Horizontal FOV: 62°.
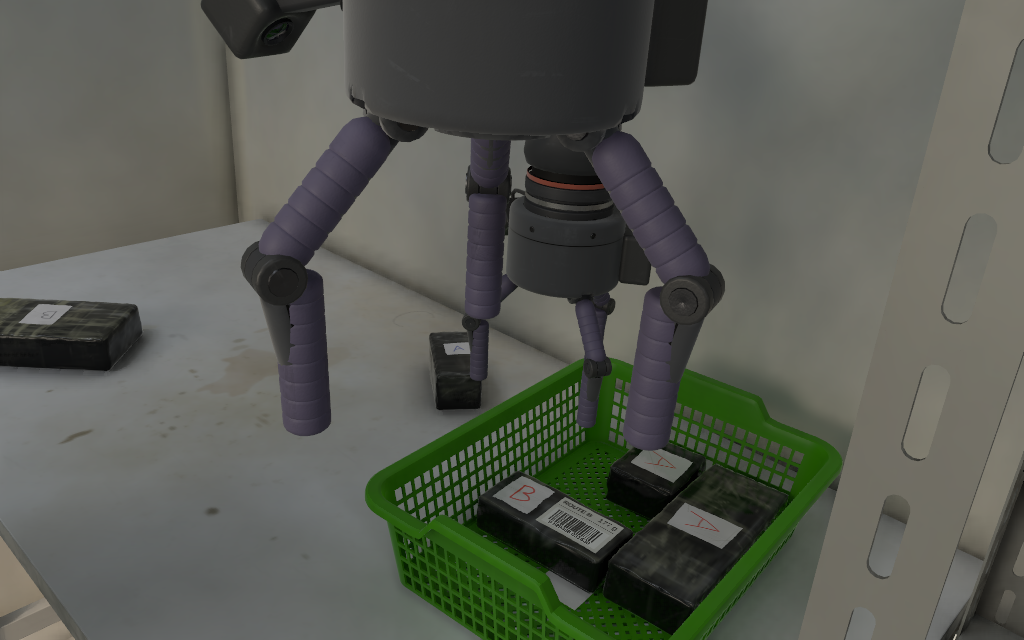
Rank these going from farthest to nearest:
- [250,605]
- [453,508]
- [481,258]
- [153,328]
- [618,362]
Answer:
1. [153,328]
2. [618,362]
3. [453,508]
4. [250,605]
5. [481,258]

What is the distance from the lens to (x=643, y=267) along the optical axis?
598mm

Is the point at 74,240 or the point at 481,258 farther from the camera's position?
the point at 74,240

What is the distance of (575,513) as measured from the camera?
0.714 metres

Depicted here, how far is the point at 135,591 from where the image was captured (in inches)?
25.95

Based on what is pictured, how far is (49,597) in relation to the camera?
66.7 centimetres

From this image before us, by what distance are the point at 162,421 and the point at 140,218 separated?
65.8 cm

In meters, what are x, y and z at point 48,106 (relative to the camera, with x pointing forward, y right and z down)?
(1.263, -0.686, -0.316)

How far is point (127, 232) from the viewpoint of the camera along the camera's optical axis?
141.2 centimetres

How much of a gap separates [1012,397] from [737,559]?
0.268 m

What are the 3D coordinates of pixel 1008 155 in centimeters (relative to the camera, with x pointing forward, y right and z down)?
(66.1, 38.5, -12.7)

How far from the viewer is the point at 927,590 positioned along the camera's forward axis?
274 mm

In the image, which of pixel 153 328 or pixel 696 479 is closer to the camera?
pixel 696 479

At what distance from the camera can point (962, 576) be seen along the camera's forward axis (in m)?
0.732

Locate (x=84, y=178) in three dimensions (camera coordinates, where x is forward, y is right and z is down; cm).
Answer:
(133.4, -66.9, -22.1)

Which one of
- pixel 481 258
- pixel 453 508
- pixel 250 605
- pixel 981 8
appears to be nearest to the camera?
pixel 981 8

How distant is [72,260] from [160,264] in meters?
0.128

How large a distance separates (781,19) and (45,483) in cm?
78.3

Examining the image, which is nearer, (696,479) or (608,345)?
(696,479)

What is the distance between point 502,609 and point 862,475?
370 millimetres

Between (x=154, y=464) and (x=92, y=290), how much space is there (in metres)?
0.462

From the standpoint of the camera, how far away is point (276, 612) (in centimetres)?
64.8

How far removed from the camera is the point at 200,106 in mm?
1431
